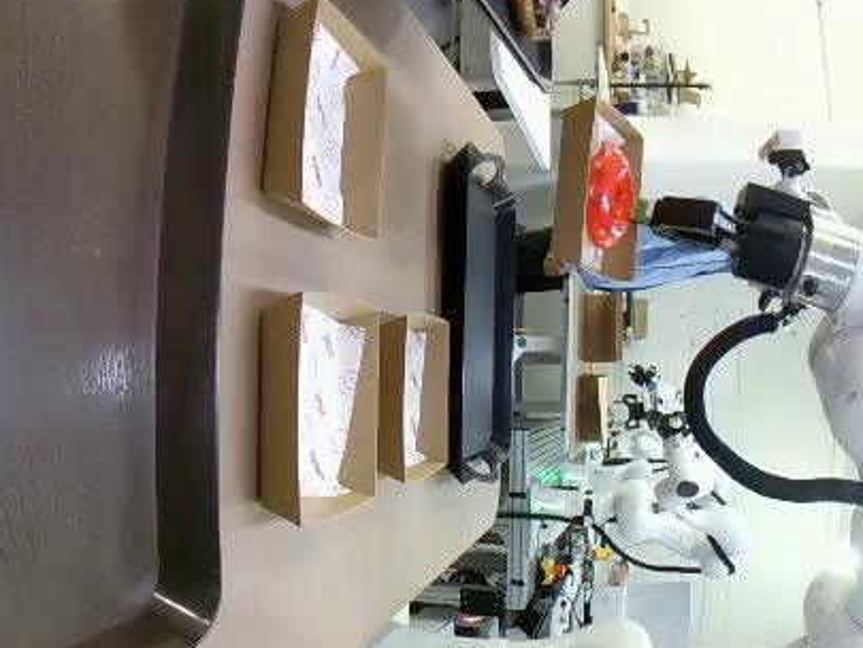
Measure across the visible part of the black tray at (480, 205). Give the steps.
True size ≈ 40.5 cm
Edges: (478, 152), (478, 480)
Size in pixels = 480 - 152 = 328 px
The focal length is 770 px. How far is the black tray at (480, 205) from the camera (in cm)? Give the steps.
Depth = focal length × true size / size in pixels = 770 × 40.5 / 328 = 95.1 cm
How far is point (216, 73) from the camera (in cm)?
34.2
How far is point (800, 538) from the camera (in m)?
4.115
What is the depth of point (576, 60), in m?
4.288
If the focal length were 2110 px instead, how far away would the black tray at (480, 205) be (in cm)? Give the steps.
Depth = focal length × true size / size in pixels = 2110 × 40.5 / 328 = 260.5 cm
